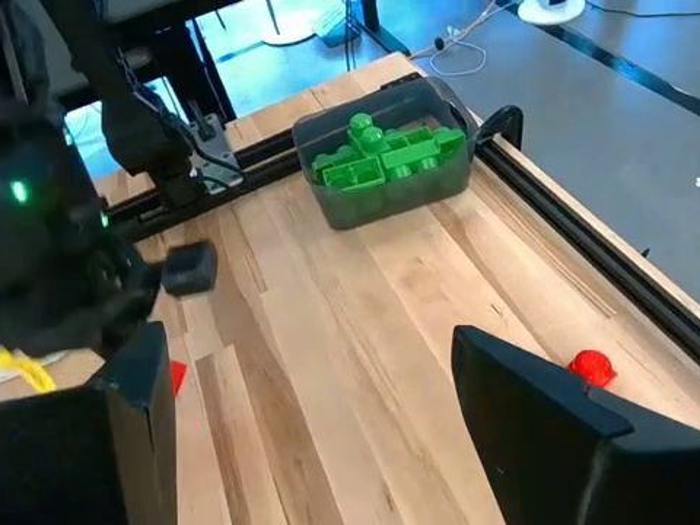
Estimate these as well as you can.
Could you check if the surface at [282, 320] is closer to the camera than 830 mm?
yes
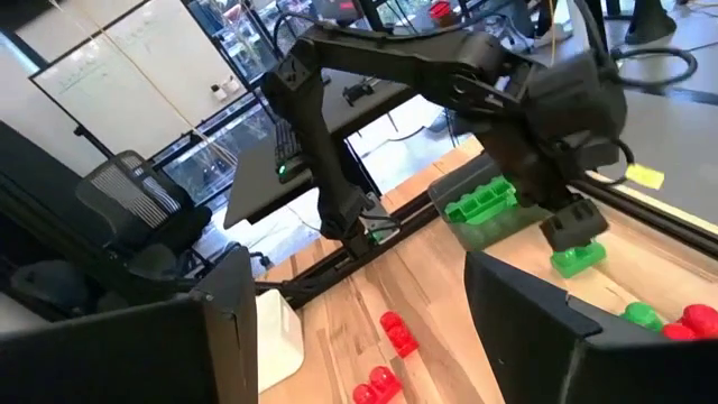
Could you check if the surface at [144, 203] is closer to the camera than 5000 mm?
yes
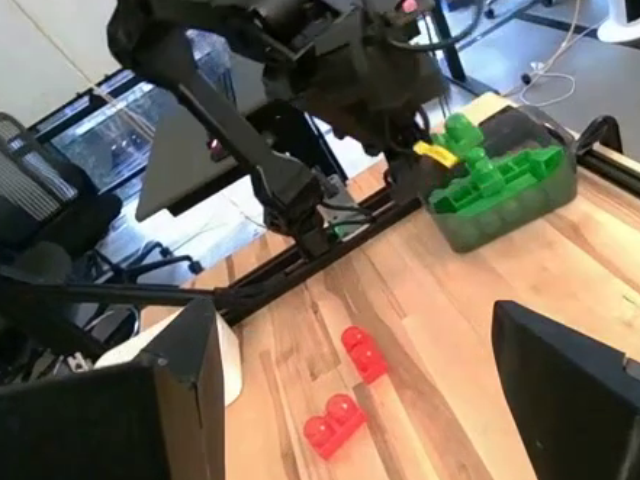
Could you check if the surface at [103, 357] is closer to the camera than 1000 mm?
yes
